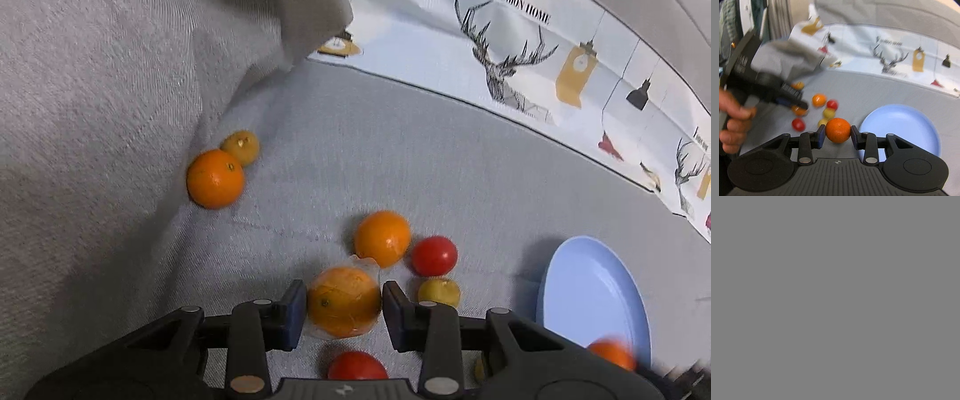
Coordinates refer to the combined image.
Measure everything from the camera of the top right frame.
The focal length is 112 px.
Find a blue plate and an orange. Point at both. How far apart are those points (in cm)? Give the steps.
Blue plate: pixel (907, 125), depth ≈ 23.7 cm
Orange: pixel (838, 130), depth ≈ 13.0 cm
Offset in the image plane ≈ 17.3 cm
Depth offset = 23.7 - 13.0 = 10.7 cm
Straight-line distance = √(offset in the image plane² + depth offset²) = √(17.3² + 10.7²) = 20.3 cm
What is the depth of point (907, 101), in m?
0.304
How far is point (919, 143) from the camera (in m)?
0.196
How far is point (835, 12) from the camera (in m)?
0.436
